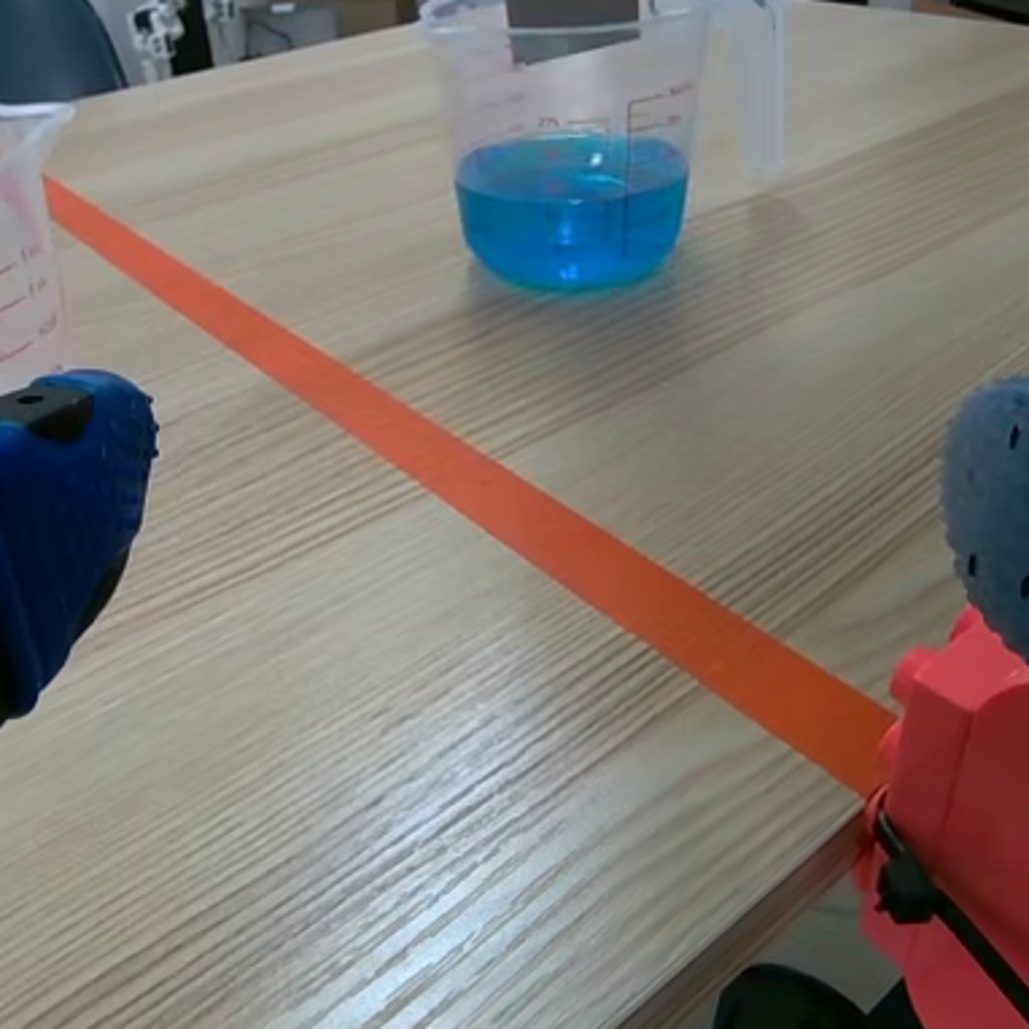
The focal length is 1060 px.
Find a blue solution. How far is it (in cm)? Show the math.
Location: (567, 214)
Edge pixels: (461, 212), (682, 212)
Size in pixels = 682 − 461 = 221 px
Actual size ≈ 7.2 cm
Depth = focal length × actual size ÷ size in pixels = 1060 × 7.2 ÷ 221 = 34.5 cm
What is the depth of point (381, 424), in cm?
28.7
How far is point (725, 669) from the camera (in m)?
0.201
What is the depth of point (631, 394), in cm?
29.2
